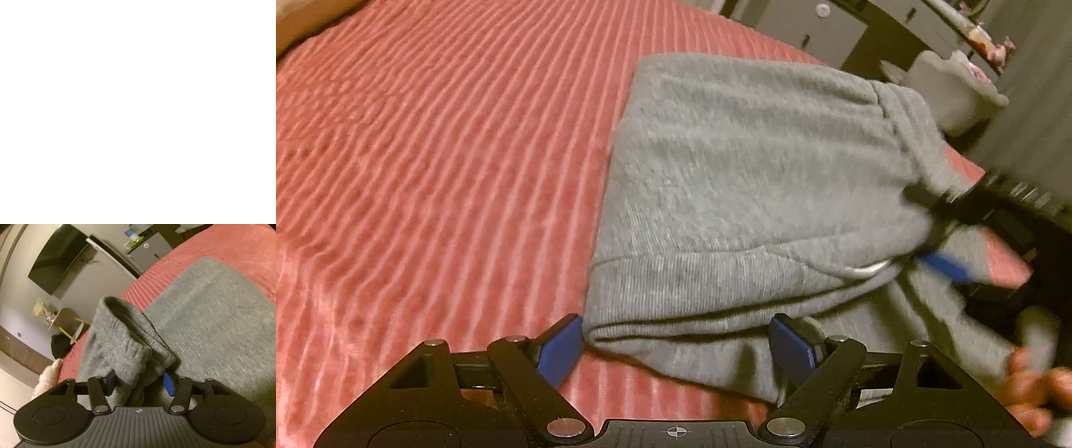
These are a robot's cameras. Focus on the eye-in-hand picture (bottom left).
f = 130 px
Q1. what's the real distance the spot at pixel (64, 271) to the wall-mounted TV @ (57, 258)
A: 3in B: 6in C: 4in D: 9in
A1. D

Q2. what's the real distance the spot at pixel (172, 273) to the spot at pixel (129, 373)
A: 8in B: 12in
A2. B

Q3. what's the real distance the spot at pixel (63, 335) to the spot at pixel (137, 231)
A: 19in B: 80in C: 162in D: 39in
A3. B

